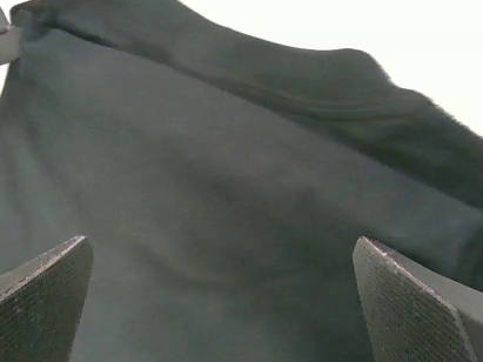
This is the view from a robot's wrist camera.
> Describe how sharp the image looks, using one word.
Soft
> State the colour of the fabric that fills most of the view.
The fabric is a dark grey, close to black.
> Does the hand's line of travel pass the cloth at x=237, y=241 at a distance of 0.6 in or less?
nope
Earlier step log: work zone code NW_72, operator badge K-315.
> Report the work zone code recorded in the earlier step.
The work zone code recorded was NW_72.
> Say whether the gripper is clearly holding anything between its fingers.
No, the fingers are wide apart and nothing is clearly gripped between them.
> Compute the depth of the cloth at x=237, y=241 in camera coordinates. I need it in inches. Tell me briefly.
Maybe 7.5 in.
